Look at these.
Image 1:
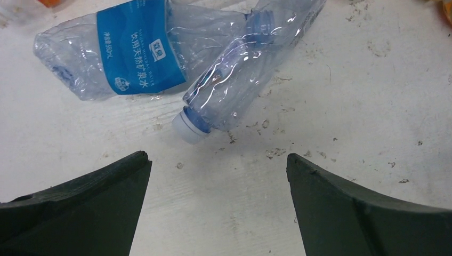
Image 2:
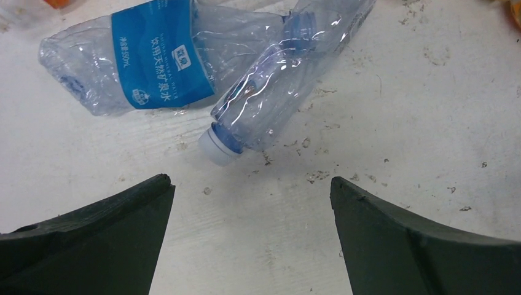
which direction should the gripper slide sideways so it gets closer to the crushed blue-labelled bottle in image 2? left
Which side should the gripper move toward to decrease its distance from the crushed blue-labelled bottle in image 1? left
